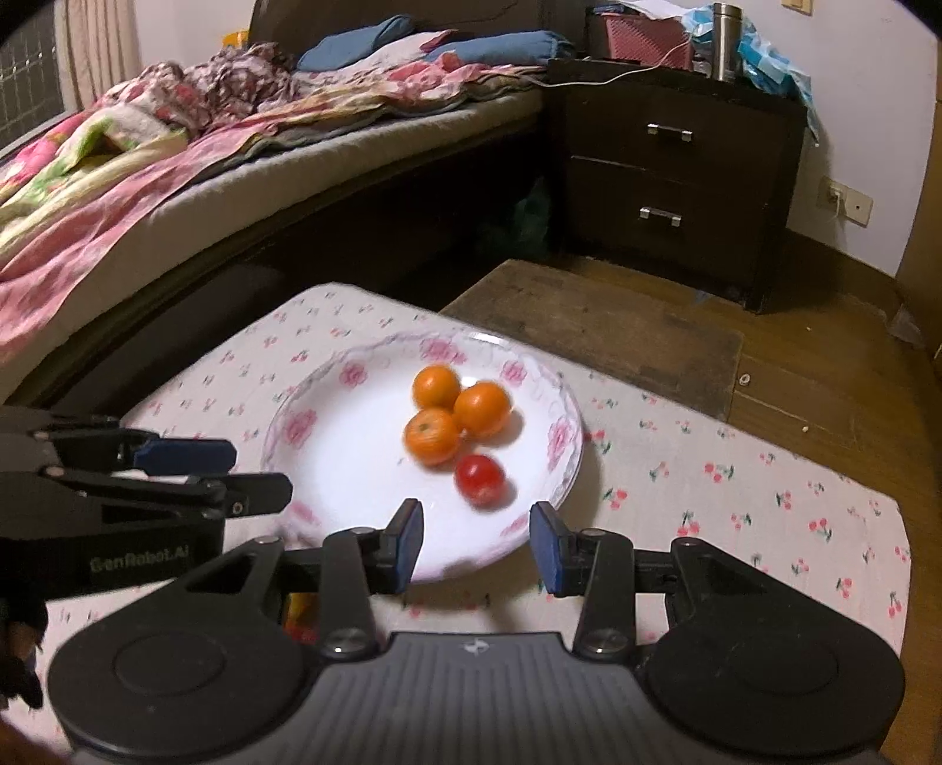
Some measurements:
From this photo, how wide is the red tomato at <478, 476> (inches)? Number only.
1
